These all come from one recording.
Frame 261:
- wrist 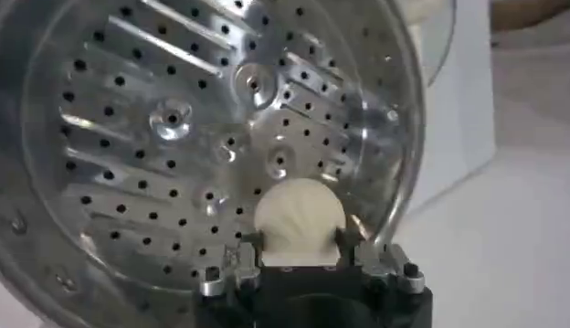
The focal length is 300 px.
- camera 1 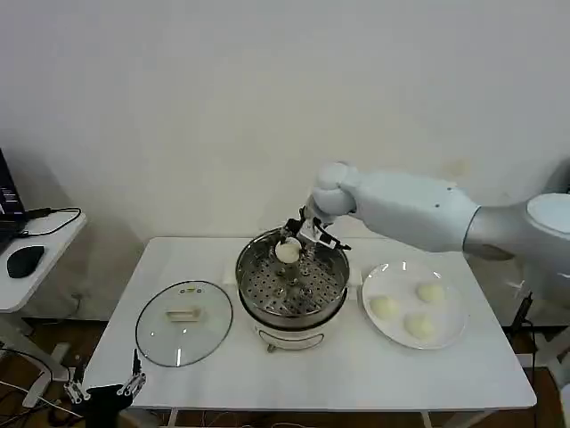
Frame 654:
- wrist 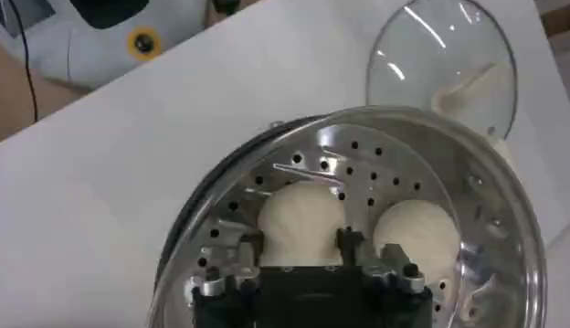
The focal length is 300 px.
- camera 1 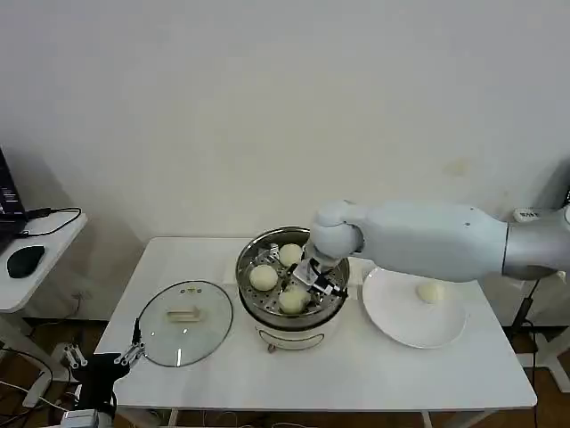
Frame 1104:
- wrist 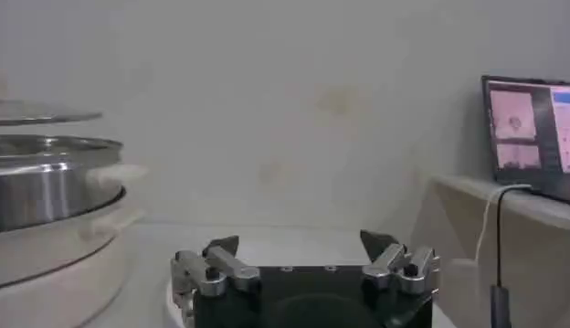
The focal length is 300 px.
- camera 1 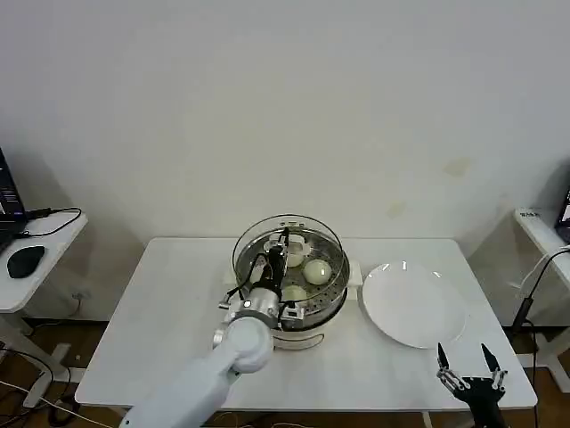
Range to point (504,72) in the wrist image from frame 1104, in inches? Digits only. 29.1
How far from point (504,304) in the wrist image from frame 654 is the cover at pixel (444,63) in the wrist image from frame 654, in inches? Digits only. 13.9
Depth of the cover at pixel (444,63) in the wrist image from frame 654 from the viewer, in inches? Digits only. 18.2
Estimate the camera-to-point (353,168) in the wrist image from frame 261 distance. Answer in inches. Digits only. 12.3
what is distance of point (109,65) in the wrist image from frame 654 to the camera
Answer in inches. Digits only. 30.0
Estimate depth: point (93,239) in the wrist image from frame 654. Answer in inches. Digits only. 13.1
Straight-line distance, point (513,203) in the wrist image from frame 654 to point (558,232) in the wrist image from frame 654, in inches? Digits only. 19.0
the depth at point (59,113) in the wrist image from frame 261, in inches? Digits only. 7.8
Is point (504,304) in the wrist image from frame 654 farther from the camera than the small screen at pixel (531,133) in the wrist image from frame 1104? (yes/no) No.
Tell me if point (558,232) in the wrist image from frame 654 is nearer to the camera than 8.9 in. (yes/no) No.
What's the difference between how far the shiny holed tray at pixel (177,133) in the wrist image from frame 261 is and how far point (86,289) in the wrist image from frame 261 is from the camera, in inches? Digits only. 1.5
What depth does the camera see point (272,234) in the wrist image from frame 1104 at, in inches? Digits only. 27.5
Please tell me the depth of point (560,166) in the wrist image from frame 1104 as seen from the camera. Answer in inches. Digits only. 26.8
